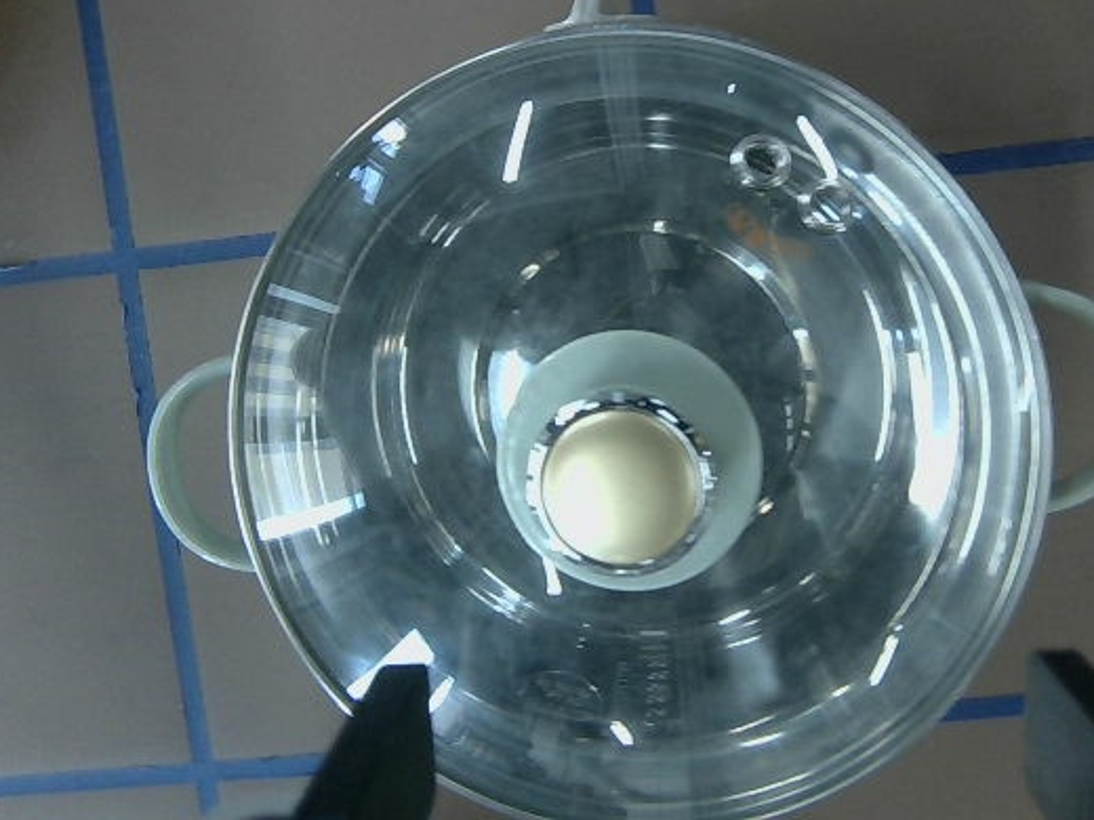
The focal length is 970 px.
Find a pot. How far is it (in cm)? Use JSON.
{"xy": [636, 369], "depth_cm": 25.5}
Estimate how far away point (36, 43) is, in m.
0.432
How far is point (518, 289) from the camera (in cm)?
32.0
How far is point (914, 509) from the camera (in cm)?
29.6
